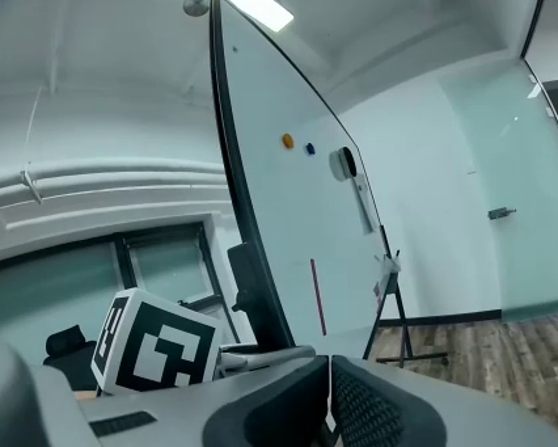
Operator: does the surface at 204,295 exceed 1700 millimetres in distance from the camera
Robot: Yes.
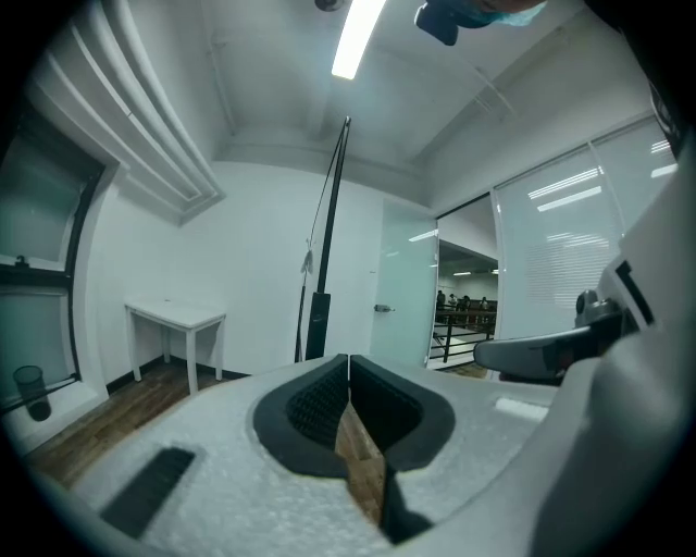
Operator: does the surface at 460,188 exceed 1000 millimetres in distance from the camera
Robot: Yes.
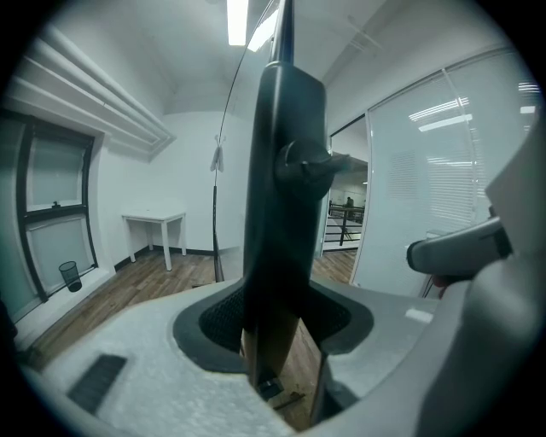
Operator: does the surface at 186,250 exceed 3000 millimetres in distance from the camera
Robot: No.
